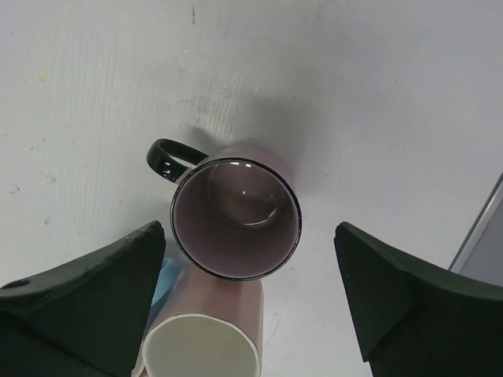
Q1. Suppose someone pokes the black handle so it slides left in the picture; does it go toward the centre or away from the centre of the frame?
A1. away from the centre

Q2. Ranked by vertical place in the image, with rank 1 nearest the top edge, which of the black handle or the beige mug at pixel (205, 333) has the higher-numbered rank?
A2. the beige mug

Q3. Which half of the picture would contain the black handle, left or right, after a flip that keeps the top and bottom edges where they are?
A3. right

